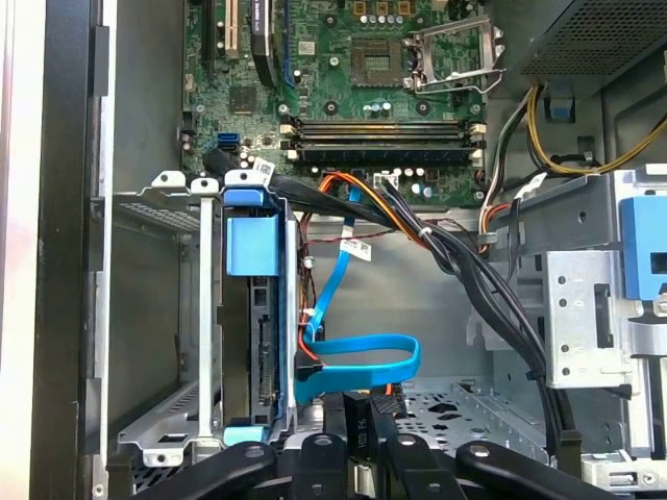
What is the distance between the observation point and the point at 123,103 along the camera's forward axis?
0.22m

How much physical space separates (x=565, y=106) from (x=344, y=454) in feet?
1.18

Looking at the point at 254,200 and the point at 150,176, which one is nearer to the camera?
the point at 254,200

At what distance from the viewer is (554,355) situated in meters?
0.18

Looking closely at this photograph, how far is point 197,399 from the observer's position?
0.824ft

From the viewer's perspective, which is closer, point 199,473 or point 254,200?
point 199,473

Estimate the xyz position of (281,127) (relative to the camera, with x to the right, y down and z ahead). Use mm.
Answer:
(-38, -98, 316)

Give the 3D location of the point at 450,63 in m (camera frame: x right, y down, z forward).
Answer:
(0.098, -0.160, 0.339)

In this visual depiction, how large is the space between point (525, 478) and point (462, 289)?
0.26 m

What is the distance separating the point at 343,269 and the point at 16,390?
18.0cm

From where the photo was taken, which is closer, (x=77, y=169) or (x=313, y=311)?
(x=77, y=169)

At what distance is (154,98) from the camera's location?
0.27 metres

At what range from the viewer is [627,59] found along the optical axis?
291 mm

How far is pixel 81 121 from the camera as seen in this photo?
0.17m

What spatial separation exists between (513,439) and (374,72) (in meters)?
0.28

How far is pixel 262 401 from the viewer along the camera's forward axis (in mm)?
186

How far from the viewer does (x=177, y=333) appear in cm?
32.5

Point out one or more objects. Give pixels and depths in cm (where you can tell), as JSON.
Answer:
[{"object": "blue ribbon cable", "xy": [361, 376]}, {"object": "disk", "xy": [252, 251], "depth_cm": 18.5}, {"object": "motherboard", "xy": [365, 84], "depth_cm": 33.5}]
